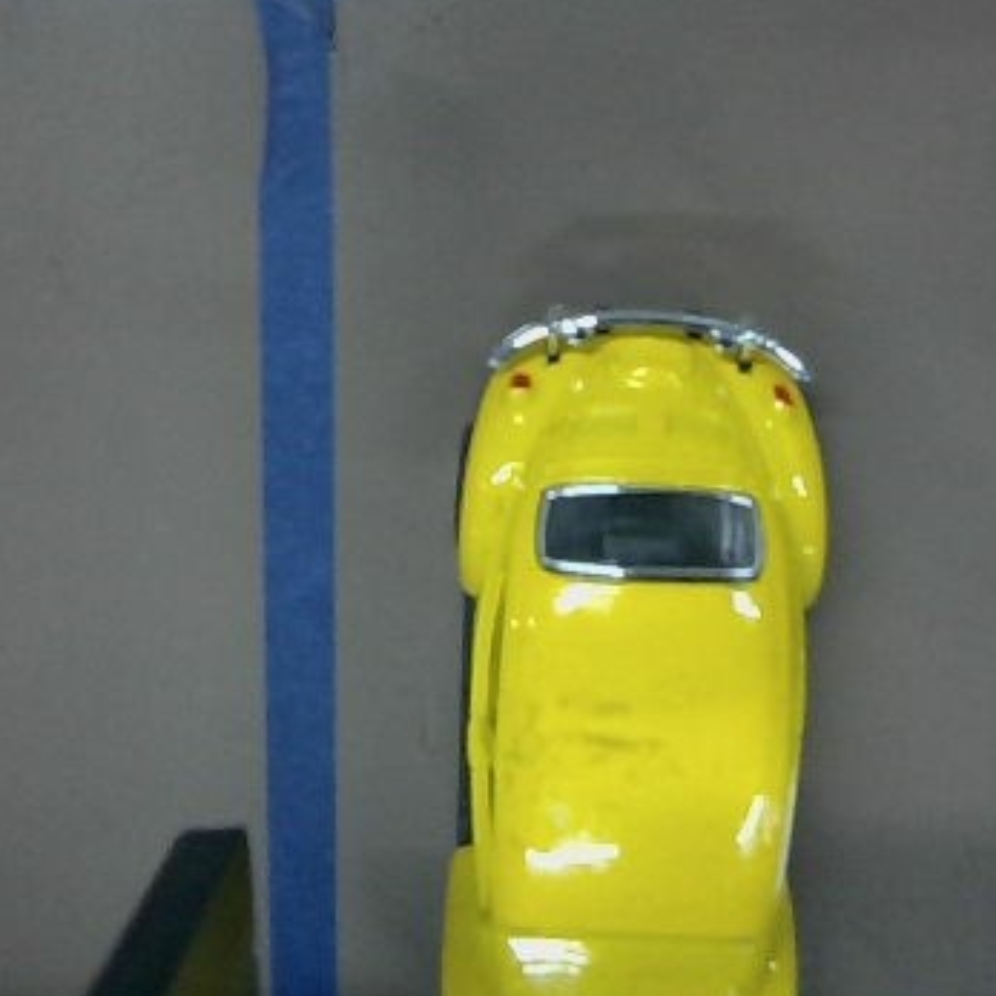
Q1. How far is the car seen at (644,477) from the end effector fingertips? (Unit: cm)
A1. 4.6 centimeters

